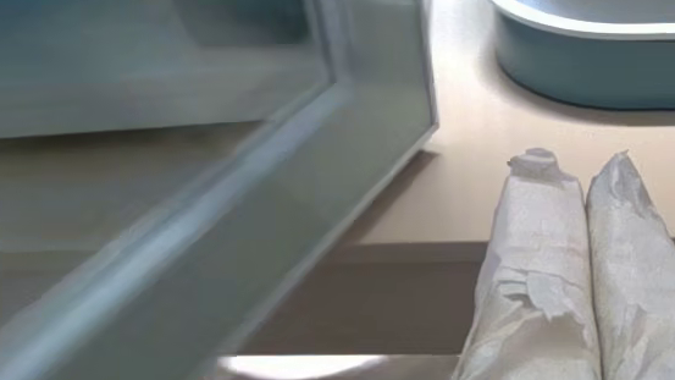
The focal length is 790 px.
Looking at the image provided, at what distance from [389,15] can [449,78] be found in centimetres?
13.7

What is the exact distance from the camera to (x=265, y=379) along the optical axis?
72.7 cm

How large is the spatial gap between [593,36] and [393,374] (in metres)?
0.351

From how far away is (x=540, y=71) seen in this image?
0.532m

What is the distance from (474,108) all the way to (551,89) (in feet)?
0.178

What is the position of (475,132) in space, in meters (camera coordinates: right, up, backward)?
(0.091, 0.038, -0.518)

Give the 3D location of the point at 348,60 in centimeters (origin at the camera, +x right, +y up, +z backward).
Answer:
(0.8, 6.7, -42.8)

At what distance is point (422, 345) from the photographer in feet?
1.628

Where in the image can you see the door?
[97,177]

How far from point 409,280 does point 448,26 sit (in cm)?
25.9

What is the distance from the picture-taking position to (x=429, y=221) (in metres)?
0.453

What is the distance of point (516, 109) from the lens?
533 mm

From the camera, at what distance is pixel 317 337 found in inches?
20.01

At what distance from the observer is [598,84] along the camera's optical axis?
50.8 centimetres

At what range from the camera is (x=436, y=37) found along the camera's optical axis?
629mm
